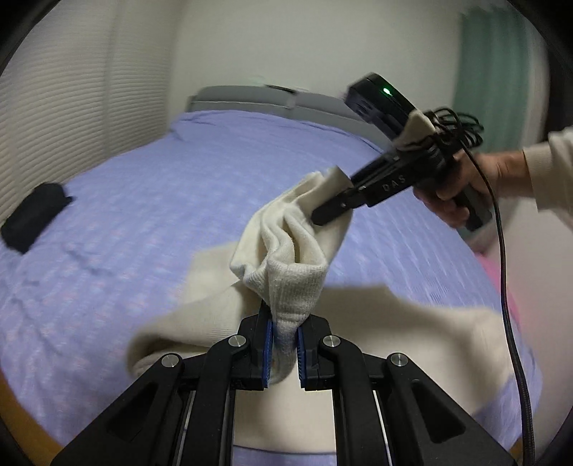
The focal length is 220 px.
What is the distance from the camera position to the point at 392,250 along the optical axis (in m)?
0.505

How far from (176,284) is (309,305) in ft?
0.964

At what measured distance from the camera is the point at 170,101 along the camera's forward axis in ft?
6.138

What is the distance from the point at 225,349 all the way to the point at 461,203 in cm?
26.5

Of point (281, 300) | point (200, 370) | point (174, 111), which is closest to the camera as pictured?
point (200, 370)

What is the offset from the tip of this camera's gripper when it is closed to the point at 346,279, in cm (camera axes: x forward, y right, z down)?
(26.5, 11.5, 3.5)

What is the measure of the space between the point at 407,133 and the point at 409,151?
0.017 metres

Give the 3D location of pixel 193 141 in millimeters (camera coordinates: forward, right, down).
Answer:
(1063, -510, -555)

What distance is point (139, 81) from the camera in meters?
1.279

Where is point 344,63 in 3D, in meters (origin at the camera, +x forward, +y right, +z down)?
(1.523, 0.562, -1.675)

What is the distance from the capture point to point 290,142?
121.4 cm

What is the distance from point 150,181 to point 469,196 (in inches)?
30.89

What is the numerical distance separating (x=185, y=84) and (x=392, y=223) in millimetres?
2437

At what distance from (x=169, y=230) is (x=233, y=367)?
16.81 inches

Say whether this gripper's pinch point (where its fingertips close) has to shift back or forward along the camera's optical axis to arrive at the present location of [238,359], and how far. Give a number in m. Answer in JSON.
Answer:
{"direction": "back", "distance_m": 0.059}

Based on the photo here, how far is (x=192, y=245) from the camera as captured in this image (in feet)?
1.312

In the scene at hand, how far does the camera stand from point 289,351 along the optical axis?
98 millimetres

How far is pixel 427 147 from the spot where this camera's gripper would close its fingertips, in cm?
16.9

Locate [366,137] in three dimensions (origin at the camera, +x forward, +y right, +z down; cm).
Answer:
(159.2, 67.7, -86.4)

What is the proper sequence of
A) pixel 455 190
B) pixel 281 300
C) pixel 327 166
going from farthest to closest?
pixel 327 166 → pixel 455 190 → pixel 281 300

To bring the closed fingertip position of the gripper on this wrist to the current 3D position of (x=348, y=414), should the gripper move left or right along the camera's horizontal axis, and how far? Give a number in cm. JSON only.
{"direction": "right", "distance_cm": 1.8}

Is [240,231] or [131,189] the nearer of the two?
[240,231]

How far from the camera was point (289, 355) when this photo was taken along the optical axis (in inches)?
3.89

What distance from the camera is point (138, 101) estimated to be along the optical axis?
1.406 m

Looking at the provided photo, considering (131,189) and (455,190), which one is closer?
(455,190)

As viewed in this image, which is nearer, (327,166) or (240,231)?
(240,231)

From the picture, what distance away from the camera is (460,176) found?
0.170m
